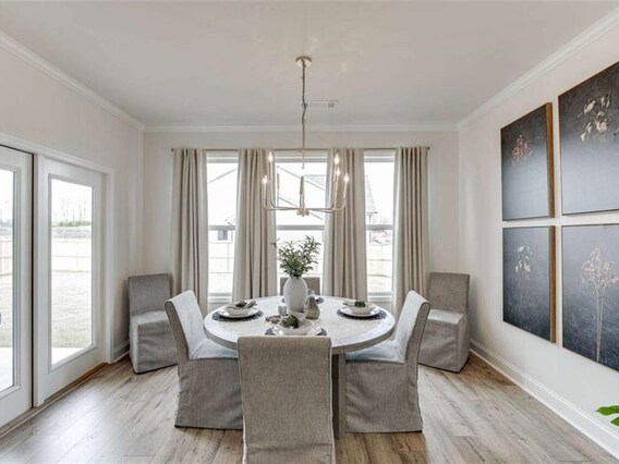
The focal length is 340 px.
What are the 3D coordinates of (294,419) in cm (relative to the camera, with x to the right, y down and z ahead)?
(-8, 97, 174)

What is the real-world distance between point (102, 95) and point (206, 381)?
297 cm

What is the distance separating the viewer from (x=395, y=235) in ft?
14.1

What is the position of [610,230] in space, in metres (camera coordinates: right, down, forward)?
(1.93, -0.01, 2.19)

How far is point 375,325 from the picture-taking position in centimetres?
246

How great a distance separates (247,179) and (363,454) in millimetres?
3147

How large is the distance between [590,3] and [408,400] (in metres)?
2.81

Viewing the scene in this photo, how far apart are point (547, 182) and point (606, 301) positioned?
3.35ft

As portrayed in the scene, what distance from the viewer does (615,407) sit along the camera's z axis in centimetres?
131

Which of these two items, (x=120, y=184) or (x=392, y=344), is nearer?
(x=392, y=344)

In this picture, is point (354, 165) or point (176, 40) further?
point (354, 165)

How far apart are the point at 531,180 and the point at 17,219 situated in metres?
4.25

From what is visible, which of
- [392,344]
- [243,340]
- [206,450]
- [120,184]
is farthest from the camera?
[120,184]

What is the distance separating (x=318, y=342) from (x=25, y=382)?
8.49 feet

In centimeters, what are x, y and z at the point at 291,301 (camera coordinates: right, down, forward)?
(-14, 53, 256)

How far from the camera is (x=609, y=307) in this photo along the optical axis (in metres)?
2.21

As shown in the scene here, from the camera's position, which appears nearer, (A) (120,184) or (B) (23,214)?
(B) (23,214)

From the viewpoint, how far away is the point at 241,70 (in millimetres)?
2837

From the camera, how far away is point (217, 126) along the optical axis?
170 inches

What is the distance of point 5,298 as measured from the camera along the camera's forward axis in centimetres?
248

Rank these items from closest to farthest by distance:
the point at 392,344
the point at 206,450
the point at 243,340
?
the point at 243,340 < the point at 206,450 < the point at 392,344

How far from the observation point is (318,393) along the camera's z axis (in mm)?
1712

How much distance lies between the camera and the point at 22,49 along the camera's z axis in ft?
8.14
